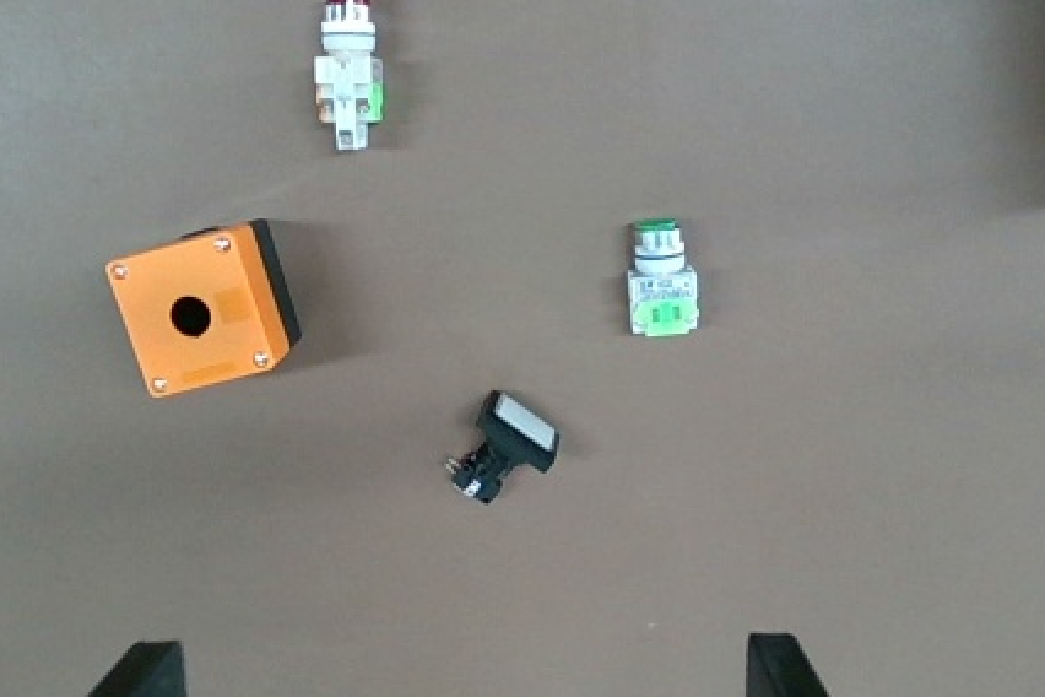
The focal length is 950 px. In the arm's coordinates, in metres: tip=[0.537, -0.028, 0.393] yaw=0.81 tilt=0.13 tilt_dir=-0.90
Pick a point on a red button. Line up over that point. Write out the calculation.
Red button: pixel (347, 69)
Spot straight below the gripper: (527, 256)
Offset right in the image ≈ -0.093 m
Offset up in the image ≈ 0.108 m
Image right, in the arm's axes = (cos(yaw), sin(yaw)) = (cos(0.81), sin(0.81)) = (0.689, 0.724)
Image up, in the arm's axes = (-sin(yaw), cos(yaw)) = (-0.724, 0.689)
Move = offset right × image right + offset up × image up = -0.093 × (0.689, 0.724) + 0.108 × (-0.724, 0.689) = (-0.142, 0.007) m
Goal = tip + move = (0.537, -0.028) + (-0.142, 0.007) = (0.395, -0.021) m
Length of the move = √((-0.142)² + 0.007²) = 0.142 m
Lined up to begin with (within 0.02 m)? 0.142 ≥ 0.02, so no
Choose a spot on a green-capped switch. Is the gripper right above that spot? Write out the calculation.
Green-capped switch: pixel (661, 278)
Spot straight below the gripper: (527, 256)
Offset right in the image ≈ 0.075 m
Offset up in the image ≈ -0.009 m
Image right, in the arm's axes = (cos(yaw), sin(yaw)) = (cos(0.81), sin(0.81)) = (0.689, 0.724)
Image up, in the arm's axes = (-sin(yaw), cos(yaw)) = (-0.724, 0.689)
Move = offset right × image right + offset up × image up = 0.075 × (0.689, 0.724) + (-0.009) × (-0.724, 0.689) = (0.058, 0.048) m
Goal = tip + move = (0.537, -0.028) + (0.058, 0.048) = (0.595, 0.020) m
Length of the move = √(0.058² + 0.048²) = 0.075 m
Lined up (within 0.02 m)? 0.075 ≥ 0.02, so no
